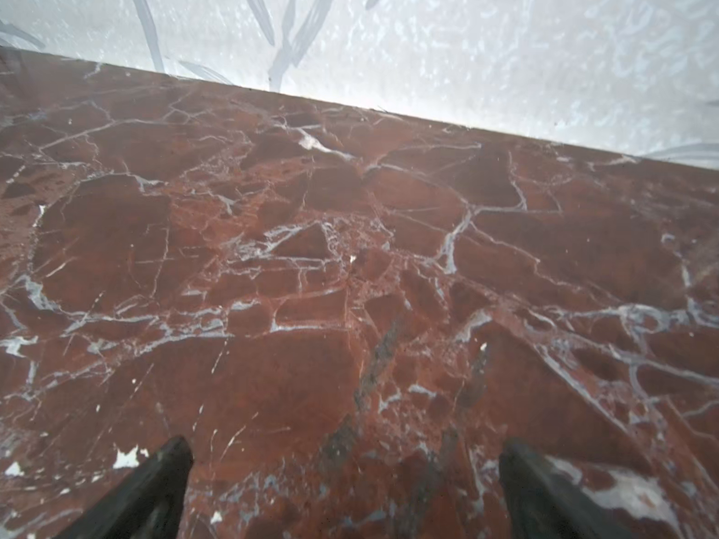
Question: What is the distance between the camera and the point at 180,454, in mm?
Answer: 85 millimeters

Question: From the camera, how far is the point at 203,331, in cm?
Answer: 18.4 centimeters

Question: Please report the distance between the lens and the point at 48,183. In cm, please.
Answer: 26.6 centimeters

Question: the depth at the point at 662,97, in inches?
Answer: 13.7 inches

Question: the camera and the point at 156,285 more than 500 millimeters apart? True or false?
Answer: False

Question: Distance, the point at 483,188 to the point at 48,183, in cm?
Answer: 39.9 centimeters

